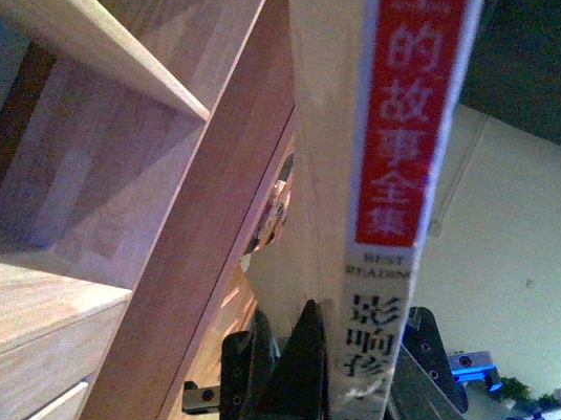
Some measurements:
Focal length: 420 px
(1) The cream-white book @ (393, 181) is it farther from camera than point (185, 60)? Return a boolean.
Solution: False
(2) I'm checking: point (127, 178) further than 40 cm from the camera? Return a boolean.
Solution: True
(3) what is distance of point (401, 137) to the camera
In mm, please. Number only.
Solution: 48
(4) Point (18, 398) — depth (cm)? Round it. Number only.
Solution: 48
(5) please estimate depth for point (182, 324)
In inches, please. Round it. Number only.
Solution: 31
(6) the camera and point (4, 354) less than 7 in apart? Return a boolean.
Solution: False
